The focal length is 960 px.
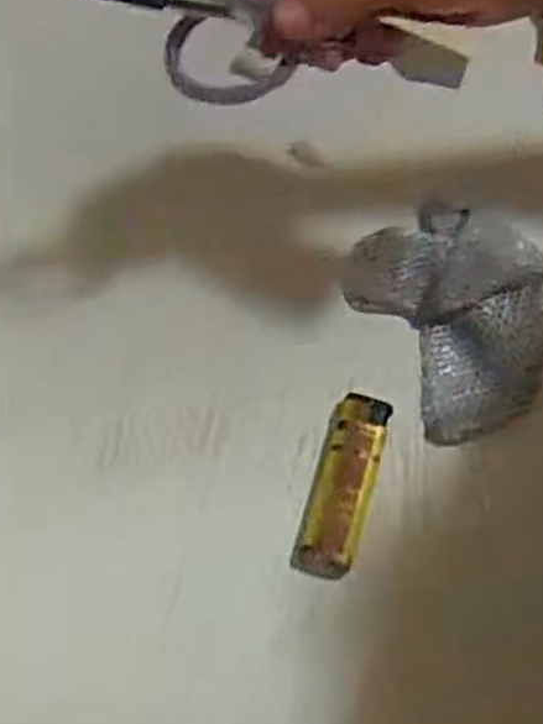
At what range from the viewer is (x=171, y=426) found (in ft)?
1.547

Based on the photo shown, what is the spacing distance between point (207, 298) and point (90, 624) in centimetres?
16.3

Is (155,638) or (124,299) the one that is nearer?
(155,638)

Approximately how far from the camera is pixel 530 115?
534mm

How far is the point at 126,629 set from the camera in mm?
443

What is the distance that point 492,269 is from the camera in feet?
1.552

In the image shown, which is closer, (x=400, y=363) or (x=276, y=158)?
(x=400, y=363)

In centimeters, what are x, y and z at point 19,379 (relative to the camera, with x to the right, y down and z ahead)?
(-12.2, 0.8, 47.7)

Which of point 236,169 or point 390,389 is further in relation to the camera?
point 236,169

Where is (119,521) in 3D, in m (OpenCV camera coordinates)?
(-0.069, 0.072, 0.457)

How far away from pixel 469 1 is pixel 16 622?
13.03 inches

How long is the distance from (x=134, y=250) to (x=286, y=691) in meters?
0.225

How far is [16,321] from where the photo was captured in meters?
0.487

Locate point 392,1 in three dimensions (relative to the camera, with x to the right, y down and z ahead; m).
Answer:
(0.049, -0.147, 0.379)

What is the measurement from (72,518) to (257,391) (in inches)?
4.08

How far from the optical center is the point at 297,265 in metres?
0.499

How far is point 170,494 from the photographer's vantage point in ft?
1.517

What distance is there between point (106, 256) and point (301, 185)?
0.363 ft

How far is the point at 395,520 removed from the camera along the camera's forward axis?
45.3 cm

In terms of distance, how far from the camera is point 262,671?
1.441 feet

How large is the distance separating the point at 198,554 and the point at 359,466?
8.4cm
